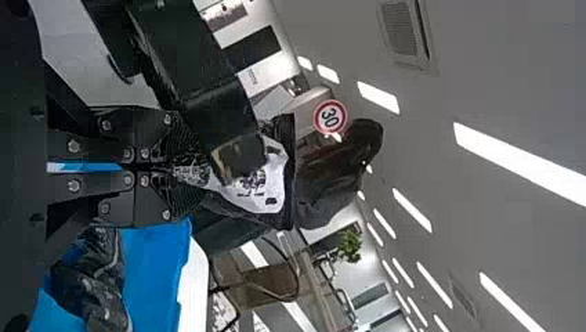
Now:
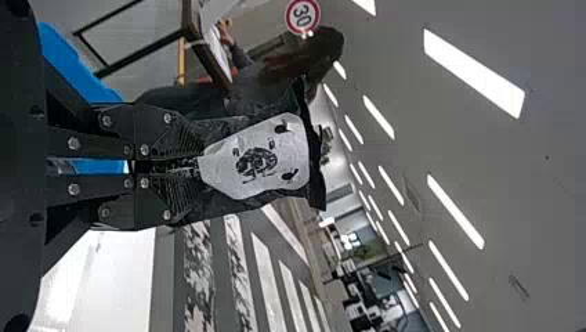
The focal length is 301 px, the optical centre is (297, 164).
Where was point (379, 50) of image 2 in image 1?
[406, 144]
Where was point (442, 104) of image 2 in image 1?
[485, 194]
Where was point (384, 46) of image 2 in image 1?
[412, 140]
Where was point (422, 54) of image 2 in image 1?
[454, 146]
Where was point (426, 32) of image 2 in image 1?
[456, 125]
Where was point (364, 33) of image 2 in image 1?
[389, 130]
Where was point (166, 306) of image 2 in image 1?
out of view
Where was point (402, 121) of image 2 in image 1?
[440, 213]
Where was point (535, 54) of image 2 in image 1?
out of view
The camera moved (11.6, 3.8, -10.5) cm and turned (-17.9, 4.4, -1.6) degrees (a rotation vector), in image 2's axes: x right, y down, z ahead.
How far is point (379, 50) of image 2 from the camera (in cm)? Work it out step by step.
Same point in image 1: (406, 144)
Lens distortion: small
Without the rotation = (406, 144) rotated by (17.9, -4.4, 1.6) degrees = (389, 49)
Parallax in x = 389 - 379 = 10 px
Pixels from centre = 389 - 297 = 92 px
Depth = (focal length * move right - pixels from centre * move ahead) / parallax = (301 * 11.6 - 92 * (-10.5)) / 10 = (3491.6 - (-966)) / 10 = 4457.6 / 10 = 445.8 cm
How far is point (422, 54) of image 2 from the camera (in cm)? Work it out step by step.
Same point in image 1: (454, 146)
Lens distortion: small
Without the rotation = (454, 146) rotated by (17.9, -4.4, 1.6) degrees = (437, 53)
Parallax in x = 437 - 422 = 15 px
Pixels from centre = 437 - 297 = 140 px
Depth = (focal length * move right - pixels from centre * move ahead) / parallax = (301 * 11.6 - 140 * (-10.5)) / 15 = (3491.6 - (-1470)) / 15 = 4961.6 / 15 = 330.8 cm
